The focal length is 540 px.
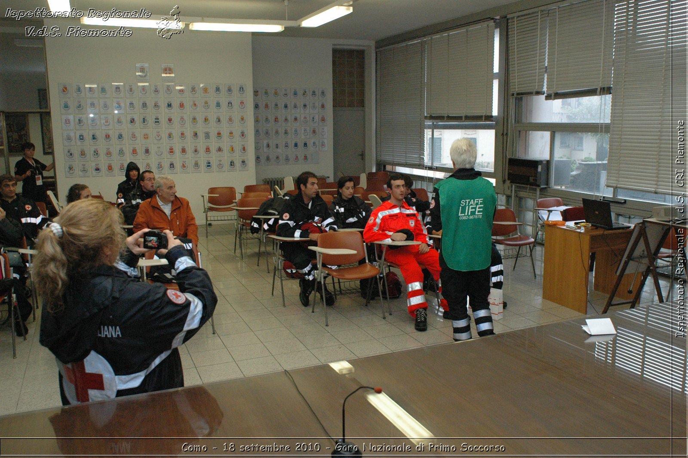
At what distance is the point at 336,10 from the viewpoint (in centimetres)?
708

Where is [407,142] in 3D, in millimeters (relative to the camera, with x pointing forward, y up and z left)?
(11195, 1793, -1319)

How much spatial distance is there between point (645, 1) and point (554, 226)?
2845 millimetres

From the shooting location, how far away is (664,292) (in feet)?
19.1

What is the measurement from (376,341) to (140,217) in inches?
100

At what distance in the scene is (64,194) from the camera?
949 centimetres

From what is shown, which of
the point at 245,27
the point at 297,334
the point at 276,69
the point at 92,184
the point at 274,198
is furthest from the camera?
the point at 276,69

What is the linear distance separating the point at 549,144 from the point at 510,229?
2.31 metres

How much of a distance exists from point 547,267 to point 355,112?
7.86 meters

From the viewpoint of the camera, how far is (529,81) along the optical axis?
25.7ft

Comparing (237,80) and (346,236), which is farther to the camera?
(237,80)

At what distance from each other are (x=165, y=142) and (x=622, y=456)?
32.2 ft

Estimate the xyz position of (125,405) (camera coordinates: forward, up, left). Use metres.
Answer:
(1.64, -0.54, 0.66)

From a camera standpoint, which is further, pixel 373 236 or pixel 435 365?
pixel 373 236

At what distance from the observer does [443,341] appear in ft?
14.9

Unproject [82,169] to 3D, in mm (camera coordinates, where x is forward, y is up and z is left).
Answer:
(9539, 1055, 4636)

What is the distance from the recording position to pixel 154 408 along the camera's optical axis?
1629 mm

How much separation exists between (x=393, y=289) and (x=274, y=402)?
4.24 metres

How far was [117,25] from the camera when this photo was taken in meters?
7.12

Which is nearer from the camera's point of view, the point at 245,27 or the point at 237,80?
the point at 245,27

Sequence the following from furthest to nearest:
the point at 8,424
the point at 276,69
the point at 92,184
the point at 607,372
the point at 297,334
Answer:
1. the point at 276,69
2. the point at 92,184
3. the point at 297,334
4. the point at 607,372
5. the point at 8,424

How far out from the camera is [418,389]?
5.71 feet

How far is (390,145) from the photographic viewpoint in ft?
38.9
